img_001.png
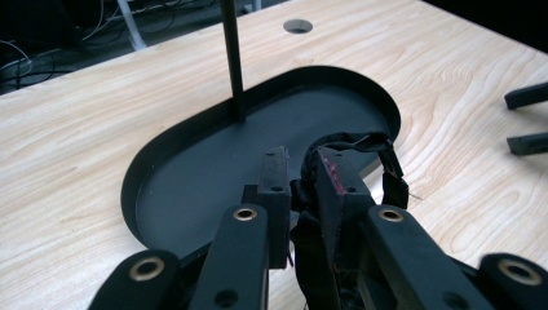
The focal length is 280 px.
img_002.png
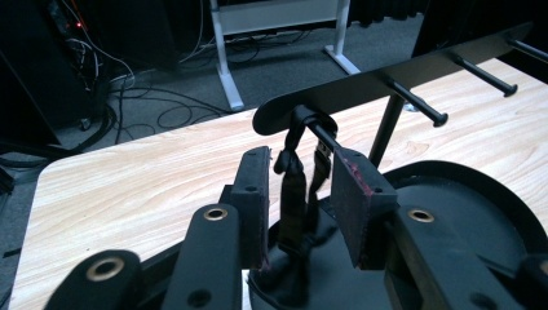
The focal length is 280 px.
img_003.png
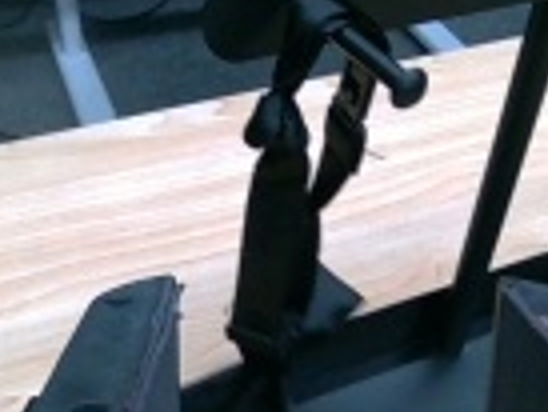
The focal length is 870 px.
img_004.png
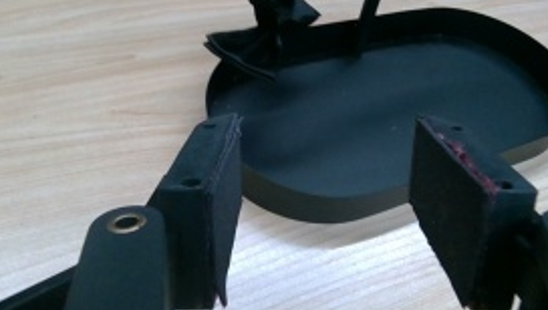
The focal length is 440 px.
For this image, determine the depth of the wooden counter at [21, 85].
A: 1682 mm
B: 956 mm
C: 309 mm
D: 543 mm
C: 309 mm

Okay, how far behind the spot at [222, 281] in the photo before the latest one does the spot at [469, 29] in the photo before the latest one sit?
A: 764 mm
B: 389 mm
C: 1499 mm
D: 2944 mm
C: 1499 mm

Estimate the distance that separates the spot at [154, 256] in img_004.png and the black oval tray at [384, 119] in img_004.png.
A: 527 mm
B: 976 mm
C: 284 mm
C: 284 mm

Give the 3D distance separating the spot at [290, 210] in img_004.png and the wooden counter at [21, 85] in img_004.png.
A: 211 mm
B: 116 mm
A: 211 mm

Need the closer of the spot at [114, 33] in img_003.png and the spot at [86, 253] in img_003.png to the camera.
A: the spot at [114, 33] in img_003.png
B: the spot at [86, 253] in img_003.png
B: the spot at [86, 253] in img_003.png

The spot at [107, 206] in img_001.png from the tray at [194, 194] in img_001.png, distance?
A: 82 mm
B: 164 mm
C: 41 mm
A: 82 mm

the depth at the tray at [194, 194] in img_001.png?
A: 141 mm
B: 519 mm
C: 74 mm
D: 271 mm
D: 271 mm

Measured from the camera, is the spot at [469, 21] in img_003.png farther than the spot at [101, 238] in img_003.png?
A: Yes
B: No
A: Yes

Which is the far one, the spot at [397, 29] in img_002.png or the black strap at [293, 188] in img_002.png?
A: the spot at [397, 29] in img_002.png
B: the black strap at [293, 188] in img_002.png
A: the spot at [397, 29] in img_002.png

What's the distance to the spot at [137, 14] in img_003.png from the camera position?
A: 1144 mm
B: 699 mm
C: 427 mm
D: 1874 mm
D: 1874 mm

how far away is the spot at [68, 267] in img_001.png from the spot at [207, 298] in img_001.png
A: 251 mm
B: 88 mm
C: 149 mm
A: 251 mm

